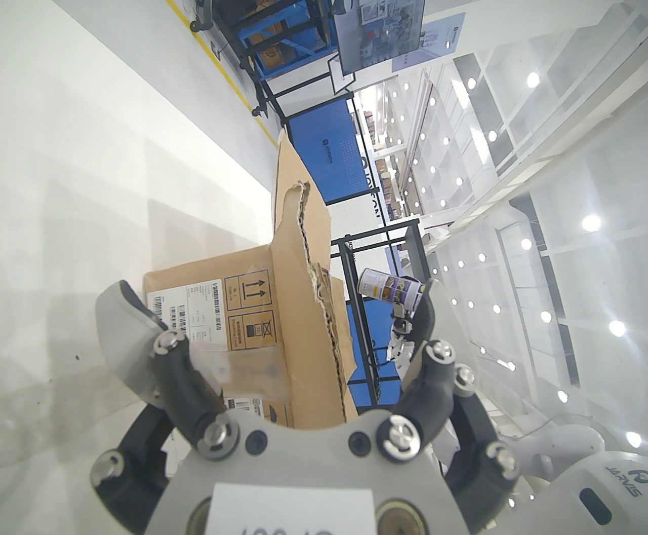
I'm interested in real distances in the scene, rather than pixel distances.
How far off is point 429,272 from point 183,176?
1003 millimetres

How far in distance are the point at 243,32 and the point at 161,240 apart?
310.0 cm

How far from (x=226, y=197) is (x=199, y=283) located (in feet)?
0.962

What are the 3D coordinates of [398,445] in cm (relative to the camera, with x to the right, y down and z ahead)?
(2.3, 4.4, 6.0)

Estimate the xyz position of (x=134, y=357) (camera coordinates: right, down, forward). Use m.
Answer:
(-0.066, 0.032, 0.088)

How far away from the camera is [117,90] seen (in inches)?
10.60

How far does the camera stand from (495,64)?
341.5 centimetres

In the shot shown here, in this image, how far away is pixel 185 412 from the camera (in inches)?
2.90

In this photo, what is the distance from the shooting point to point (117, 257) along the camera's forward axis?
24.1 cm

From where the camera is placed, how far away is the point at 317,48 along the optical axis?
105.81 inches

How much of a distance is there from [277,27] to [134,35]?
1.966m

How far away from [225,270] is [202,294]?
33 millimetres

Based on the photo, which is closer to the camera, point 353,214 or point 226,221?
point 226,221

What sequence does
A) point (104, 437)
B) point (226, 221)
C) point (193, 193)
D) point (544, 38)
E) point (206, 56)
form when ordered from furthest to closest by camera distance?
point (544, 38) > point (206, 56) > point (226, 221) > point (193, 193) > point (104, 437)

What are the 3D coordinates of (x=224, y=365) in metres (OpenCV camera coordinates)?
(-0.077, 0.085, 0.219)

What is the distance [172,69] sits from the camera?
4.577ft

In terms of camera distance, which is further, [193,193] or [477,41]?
[477,41]

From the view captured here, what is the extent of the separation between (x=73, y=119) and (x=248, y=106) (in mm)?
2869

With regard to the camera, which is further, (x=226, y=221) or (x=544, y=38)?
(x=544, y=38)

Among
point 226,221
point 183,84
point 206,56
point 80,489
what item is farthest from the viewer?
point 206,56

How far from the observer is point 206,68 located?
5.933 ft

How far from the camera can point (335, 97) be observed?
3492 mm

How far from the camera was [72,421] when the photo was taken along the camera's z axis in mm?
176
